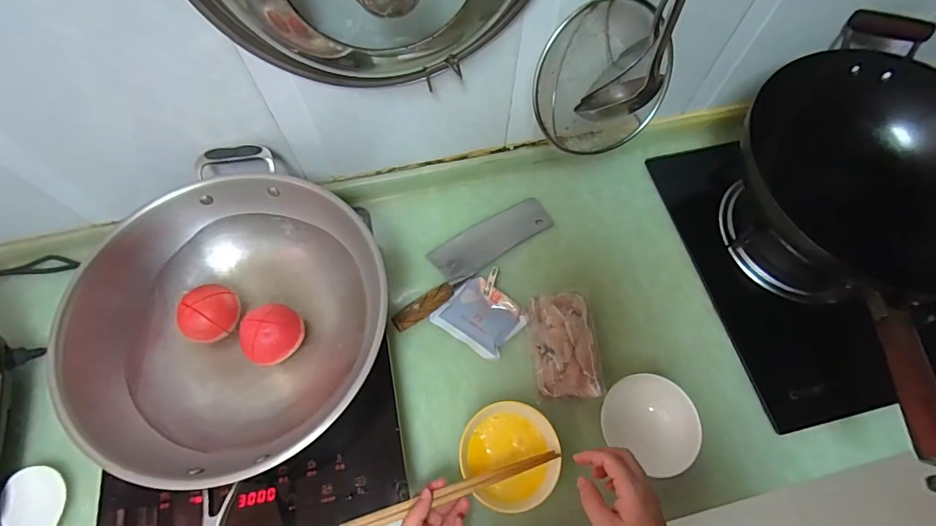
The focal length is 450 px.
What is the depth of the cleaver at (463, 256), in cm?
65.0
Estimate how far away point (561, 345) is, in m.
0.569
